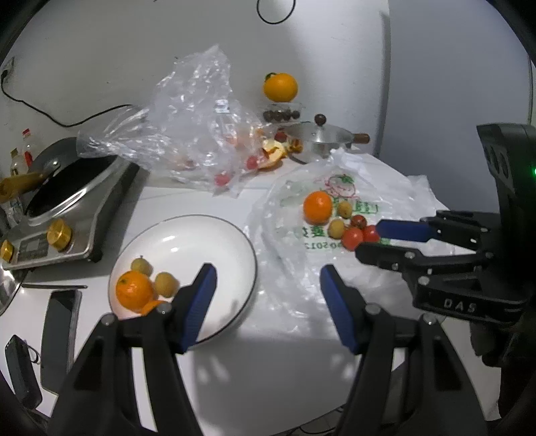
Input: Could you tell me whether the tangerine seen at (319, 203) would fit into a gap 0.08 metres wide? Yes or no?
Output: Yes.
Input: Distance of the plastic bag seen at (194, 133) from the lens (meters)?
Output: Approximately 0.325 metres.
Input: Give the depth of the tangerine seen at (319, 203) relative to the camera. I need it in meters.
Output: Approximately 0.272 metres.
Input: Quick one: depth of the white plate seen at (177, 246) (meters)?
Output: Approximately 0.252 metres.
